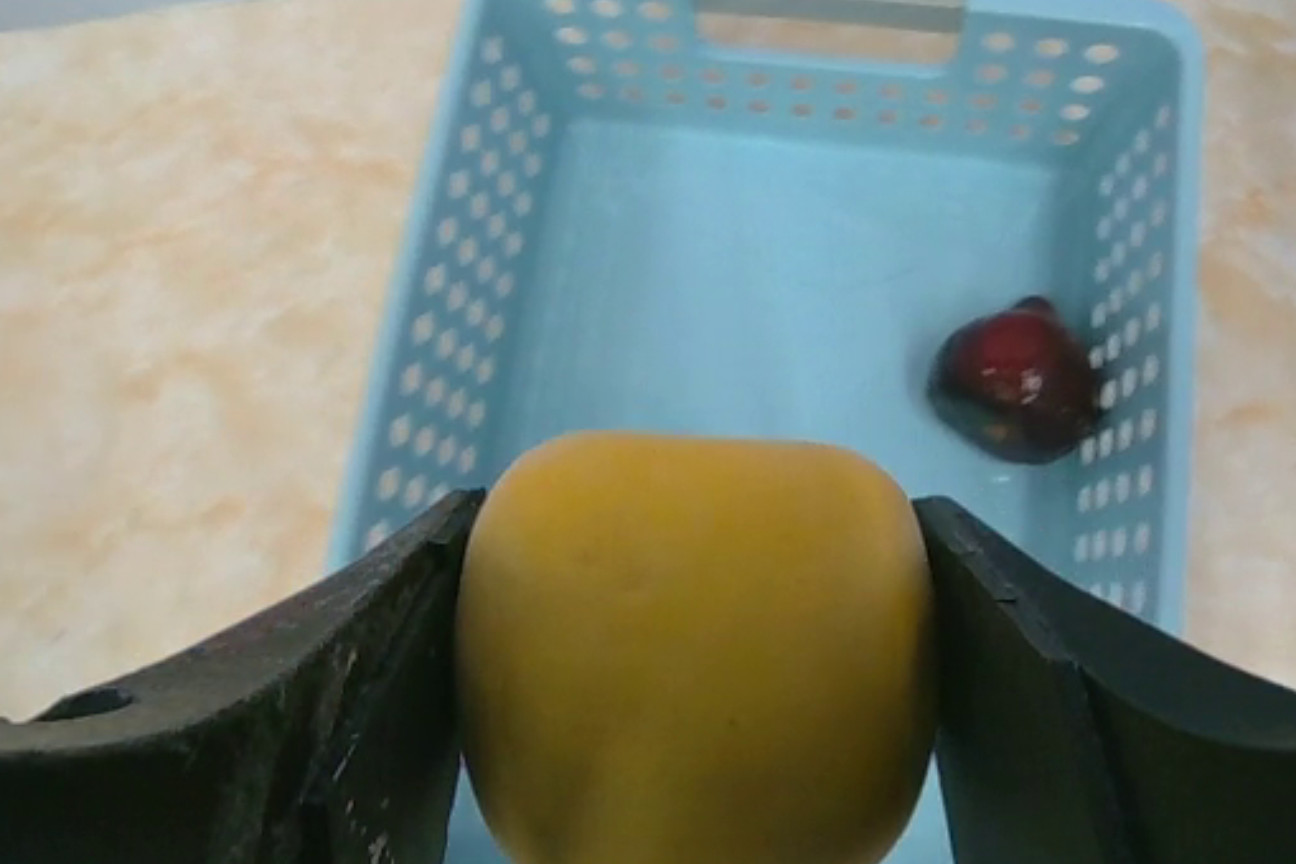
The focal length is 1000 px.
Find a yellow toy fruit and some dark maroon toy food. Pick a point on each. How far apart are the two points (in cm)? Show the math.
Yellow toy fruit: pixel (697, 674), depth ≈ 10.1 cm
Dark maroon toy food: pixel (1015, 382), depth ≈ 28.8 cm
Difference in the image plane ≈ 9.0 cm
Depth difference = 28.8 - 10.1 = 18.7 cm
Straight-line distance = √(difference in the image plane² + depth difference²) = √(9.0² + 18.7²) = 20.8 cm
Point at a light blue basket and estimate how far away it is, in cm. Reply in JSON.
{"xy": [674, 229], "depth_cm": 35.6}
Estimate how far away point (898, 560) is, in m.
0.111
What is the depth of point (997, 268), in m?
0.344
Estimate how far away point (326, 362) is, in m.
0.356
